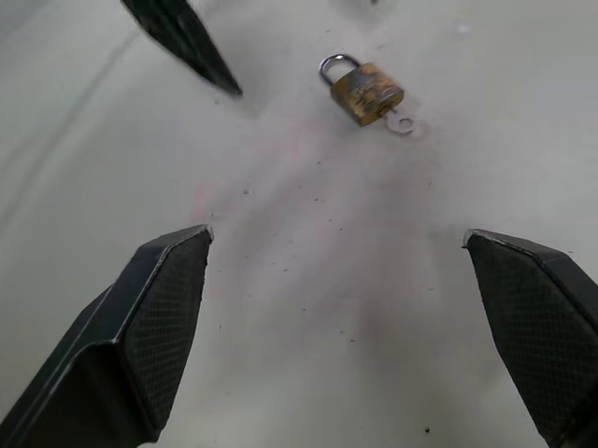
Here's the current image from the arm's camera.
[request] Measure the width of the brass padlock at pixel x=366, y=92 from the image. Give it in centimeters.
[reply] approximately 2.0 centimeters
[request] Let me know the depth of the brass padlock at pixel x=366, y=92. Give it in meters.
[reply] approximately 0.139 meters
